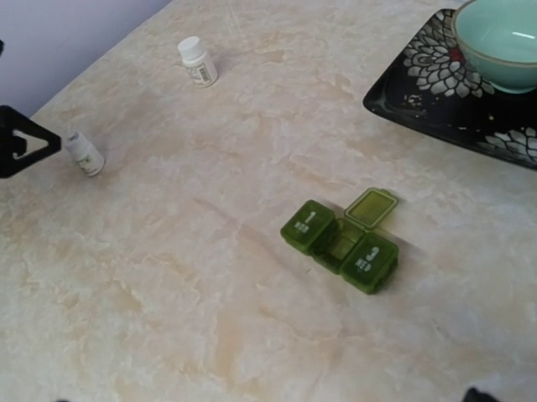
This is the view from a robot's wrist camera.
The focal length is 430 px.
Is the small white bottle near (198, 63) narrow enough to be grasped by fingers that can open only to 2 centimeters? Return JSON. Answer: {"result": false}
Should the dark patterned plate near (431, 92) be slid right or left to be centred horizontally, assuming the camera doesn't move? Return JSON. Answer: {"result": "left"}
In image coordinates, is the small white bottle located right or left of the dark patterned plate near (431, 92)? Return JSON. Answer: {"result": "left"}
